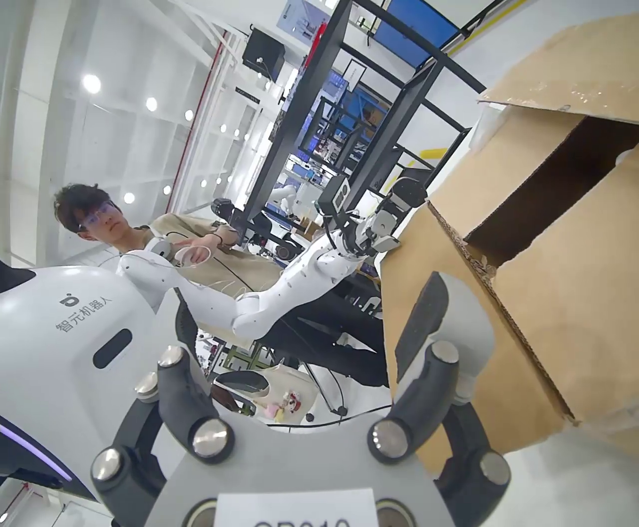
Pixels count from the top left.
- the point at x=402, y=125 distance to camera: 76 cm
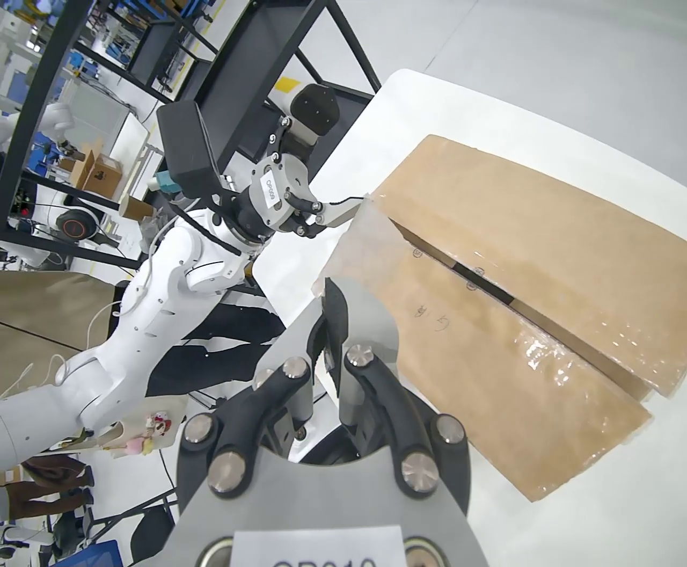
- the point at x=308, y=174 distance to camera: 95 cm
